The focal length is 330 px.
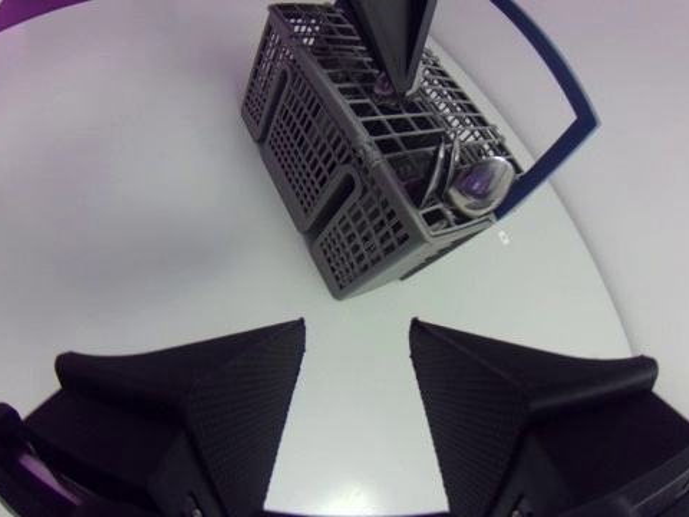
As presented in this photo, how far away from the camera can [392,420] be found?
0.757 feet

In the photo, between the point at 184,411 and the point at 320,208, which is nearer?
the point at 184,411

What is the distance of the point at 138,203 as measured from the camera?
21.5 cm

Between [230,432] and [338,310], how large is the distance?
0.600ft

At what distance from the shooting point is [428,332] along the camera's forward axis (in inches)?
4.40

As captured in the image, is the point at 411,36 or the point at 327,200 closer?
the point at 411,36

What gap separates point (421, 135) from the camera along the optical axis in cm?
18.8

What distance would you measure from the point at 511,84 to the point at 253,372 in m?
0.676

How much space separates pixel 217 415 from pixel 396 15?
0.575 ft

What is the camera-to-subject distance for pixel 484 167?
0.498 ft

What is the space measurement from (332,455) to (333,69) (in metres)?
0.261

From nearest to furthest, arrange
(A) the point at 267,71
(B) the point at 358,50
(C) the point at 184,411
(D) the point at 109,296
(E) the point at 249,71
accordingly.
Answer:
(C) the point at 184,411
(D) the point at 109,296
(B) the point at 358,50
(A) the point at 267,71
(E) the point at 249,71

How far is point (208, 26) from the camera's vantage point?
32.5 cm

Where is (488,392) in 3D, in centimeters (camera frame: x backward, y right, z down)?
(-6.4, 3.2, 3.1)

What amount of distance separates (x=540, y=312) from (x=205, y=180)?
1.324 feet

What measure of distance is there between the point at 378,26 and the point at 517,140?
1.766 feet

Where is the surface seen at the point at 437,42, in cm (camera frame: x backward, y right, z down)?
(-59.9, 20.5, -48.8)

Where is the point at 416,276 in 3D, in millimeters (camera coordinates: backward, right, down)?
(-297, 67, 17)

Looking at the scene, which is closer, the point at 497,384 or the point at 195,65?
the point at 497,384

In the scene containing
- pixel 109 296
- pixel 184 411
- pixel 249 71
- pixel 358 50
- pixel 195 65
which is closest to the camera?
pixel 184 411

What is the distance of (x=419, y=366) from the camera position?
0.121 m

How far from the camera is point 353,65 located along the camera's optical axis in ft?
0.635

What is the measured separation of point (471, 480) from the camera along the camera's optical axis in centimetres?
6.7
